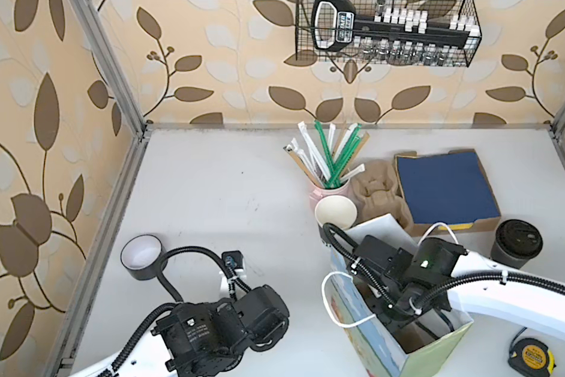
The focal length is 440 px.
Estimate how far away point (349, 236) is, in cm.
71.8
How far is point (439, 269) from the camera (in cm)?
55.1
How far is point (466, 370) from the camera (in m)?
0.827
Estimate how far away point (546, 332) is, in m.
0.492
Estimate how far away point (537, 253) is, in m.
0.869
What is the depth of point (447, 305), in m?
0.552
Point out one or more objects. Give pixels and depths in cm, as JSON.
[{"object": "white wrapped straw", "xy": [318, 158], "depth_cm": 98.5}, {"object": "yellow tape measure", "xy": [531, 356], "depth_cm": 81.1}]
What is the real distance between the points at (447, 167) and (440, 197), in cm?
10.0
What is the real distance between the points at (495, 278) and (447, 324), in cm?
15.1
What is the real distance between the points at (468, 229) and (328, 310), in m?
0.528
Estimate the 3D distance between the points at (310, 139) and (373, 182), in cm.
21.4
